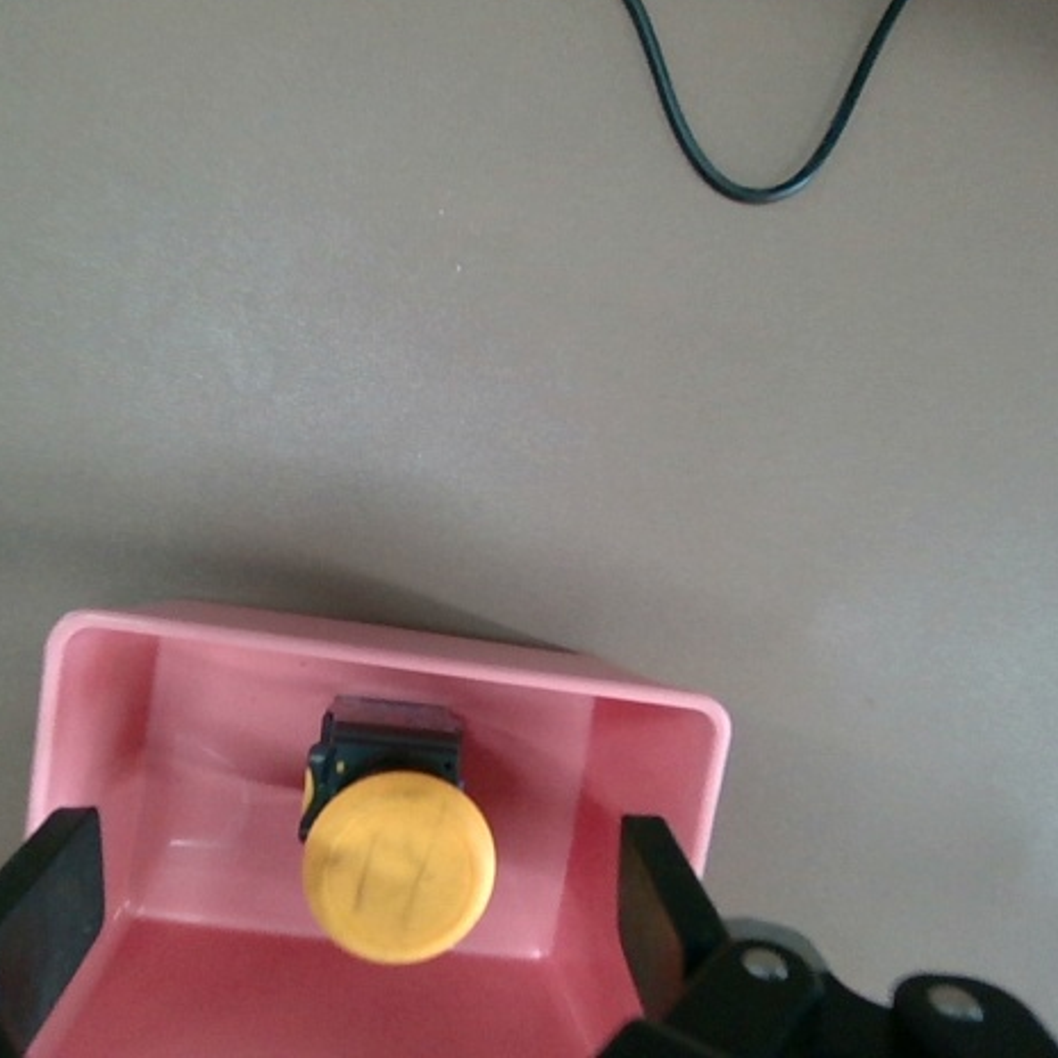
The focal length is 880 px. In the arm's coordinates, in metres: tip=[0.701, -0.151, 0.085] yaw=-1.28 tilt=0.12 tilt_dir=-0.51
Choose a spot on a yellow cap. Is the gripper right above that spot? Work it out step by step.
Yellow cap: at (399, 870)
Where the gripper would land: (367, 815)
Gap right in the image ≈ 0.006 m
Gap up in the image ≈ -0.011 m
Image right, in the arm's axes = (cos(yaw), sin(yaw)) = (cos(-1.28), sin(-1.28)) = (0.287, -0.958)
Image up, in the arm's axes = (-sin(yaw), cos(yaw)) = (0.958, 0.287)
Move = gap right · image right + gap up · image up = 0.006 · (0.287, -0.958) + (-0.011) · (0.958, 0.287) = (-0.009, -0.009) m
Target = tip + move = (0.701, -0.151) + (-0.009, -0.009) = (0.692, -0.160) m
Length of the move = √((-0.009)² + (-0.009)²) = 0.013 m
Lined up (within 0.02 m)? 0.013 < 0.02, so yes
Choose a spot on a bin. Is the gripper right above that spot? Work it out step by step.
Bin: at (376, 645)
Where the gripper would land: (367, 815)
Gap right in the image ≈ 0.003 m
Gap up in the image ≈ 0.028 m
Image right, in the arm's axes = (cos(yaw), sin(yaw)) = (cos(-1.28), sin(-1.28)) = (0.287, -0.958)
Image up, in the arm's axes = (-sin(yaw), cos(yaw)) = (0.958, 0.287)
Move = gap right · image right + gap up · image up = 0.003 · (0.287, -0.958) + 0.028 · (0.958, 0.287) = (0.028, 0.005) m
Target = tip + move = (0.701, -0.151) + (0.028, 0.005) = (0.729, -0.146) m
Length of the move = √(0.028² + 0.005²) = 0.028 m
Lined up (within 0.02 m)? 0.028 ≥ 0.02, so no
